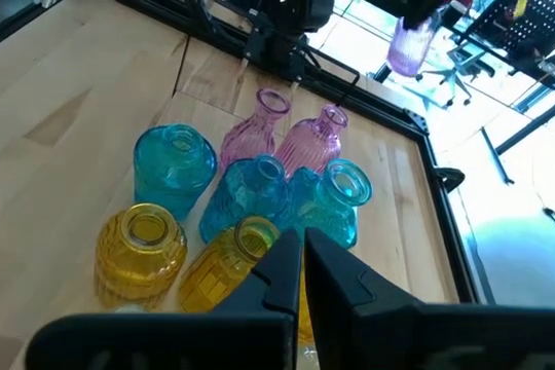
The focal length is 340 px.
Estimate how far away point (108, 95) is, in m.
0.455
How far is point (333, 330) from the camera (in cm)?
7.0
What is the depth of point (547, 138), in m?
3.604
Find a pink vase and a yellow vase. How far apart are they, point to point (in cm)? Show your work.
Pink vase: pixel (248, 142), depth ≈ 36.1 cm
Yellow vase: pixel (141, 243), depth ≈ 21.2 cm
Difference in the image plane ≈ 10.2 cm
Depth difference = 36.1 − 21.2 = 14.9 cm
Straight-line distance = √(difference in the image plane² + depth difference²) = √(10.2² + 14.9²) = 18.1 cm
